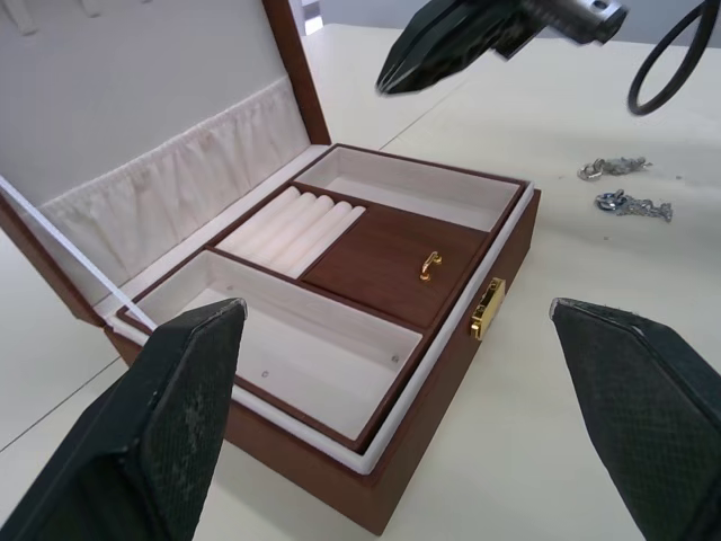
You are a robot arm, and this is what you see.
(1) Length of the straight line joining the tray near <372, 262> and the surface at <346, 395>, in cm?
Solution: 8.1 cm
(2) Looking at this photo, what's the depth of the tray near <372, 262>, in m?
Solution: 0.253 m
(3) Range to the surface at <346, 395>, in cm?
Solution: 20.2 cm
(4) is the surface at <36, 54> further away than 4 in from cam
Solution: Yes
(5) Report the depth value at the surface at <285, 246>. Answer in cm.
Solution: 27.8 cm
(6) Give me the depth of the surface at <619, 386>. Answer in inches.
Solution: 3.0 in
